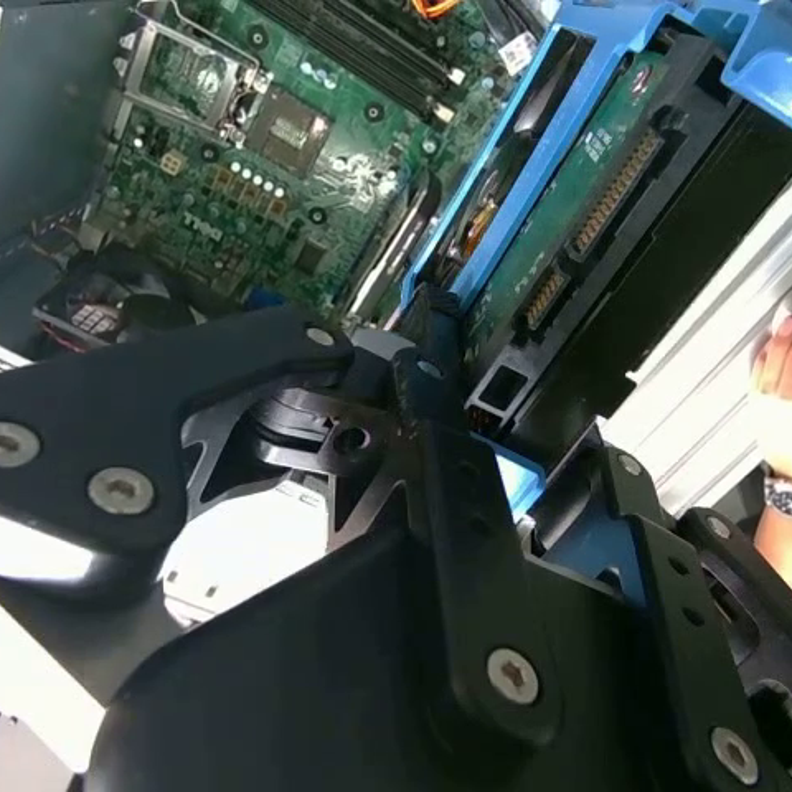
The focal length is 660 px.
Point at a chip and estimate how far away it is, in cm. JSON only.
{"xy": [291, 131], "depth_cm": 39.2}
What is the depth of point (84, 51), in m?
0.31
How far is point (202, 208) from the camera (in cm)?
41.9
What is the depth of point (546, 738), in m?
0.06
